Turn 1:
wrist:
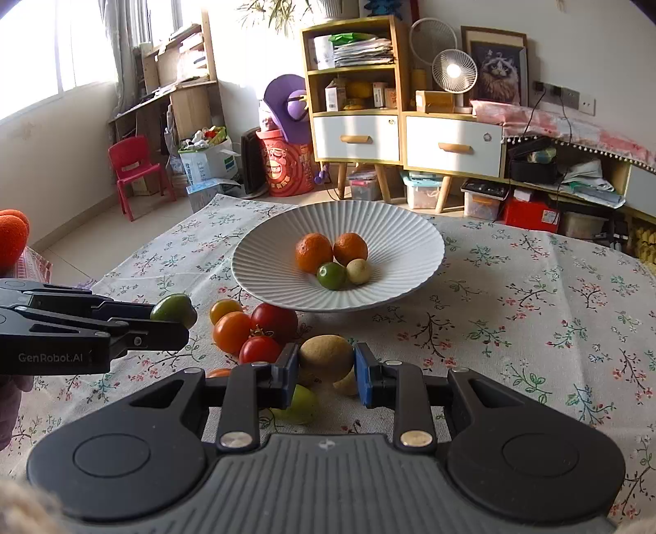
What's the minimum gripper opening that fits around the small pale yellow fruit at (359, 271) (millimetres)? 23
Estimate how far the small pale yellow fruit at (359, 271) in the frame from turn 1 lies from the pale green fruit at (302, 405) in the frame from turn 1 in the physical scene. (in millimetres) 141
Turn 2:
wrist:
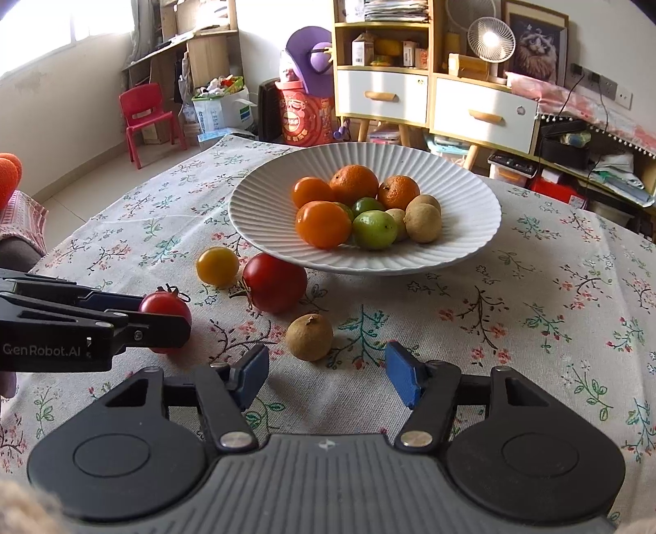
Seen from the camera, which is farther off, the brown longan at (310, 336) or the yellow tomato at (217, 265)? yellow tomato
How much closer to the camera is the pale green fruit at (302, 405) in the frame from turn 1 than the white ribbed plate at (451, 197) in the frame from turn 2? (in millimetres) 60
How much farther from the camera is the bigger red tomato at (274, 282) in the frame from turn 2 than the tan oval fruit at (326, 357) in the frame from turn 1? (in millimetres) 44
